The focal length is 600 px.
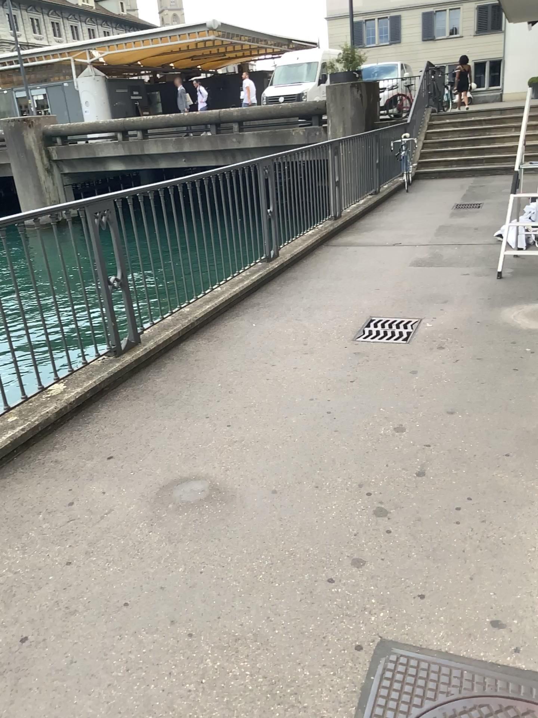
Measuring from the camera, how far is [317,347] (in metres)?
4.17

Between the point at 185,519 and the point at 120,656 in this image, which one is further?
the point at 185,519

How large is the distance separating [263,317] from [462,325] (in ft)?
5.11

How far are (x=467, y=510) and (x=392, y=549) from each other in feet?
1.26

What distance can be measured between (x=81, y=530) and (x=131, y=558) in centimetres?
31

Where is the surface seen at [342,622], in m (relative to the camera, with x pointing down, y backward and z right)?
(0.86, -1.89, 0.24)

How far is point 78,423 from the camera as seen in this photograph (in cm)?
336

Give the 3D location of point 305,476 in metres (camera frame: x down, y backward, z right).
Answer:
(0.56, -2.68, 0.17)

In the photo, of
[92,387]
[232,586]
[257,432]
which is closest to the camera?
[232,586]

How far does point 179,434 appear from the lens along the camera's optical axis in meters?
3.14

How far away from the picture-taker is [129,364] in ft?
13.4

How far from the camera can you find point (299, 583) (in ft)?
6.80

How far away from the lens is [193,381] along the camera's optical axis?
3789 mm

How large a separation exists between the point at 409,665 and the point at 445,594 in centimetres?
31

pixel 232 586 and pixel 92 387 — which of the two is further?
pixel 92 387

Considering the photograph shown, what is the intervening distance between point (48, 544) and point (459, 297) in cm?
372

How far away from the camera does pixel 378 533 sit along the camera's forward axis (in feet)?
7.49

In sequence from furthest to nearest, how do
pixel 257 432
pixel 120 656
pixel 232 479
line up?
pixel 257 432, pixel 232 479, pixel 120 656

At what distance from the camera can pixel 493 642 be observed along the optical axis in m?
1.78

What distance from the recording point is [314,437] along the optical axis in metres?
3.01

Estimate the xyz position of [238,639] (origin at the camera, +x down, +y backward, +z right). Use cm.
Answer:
(90, -187, -9)

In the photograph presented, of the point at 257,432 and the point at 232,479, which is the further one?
the point at 257,432

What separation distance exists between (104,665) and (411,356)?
2.68m
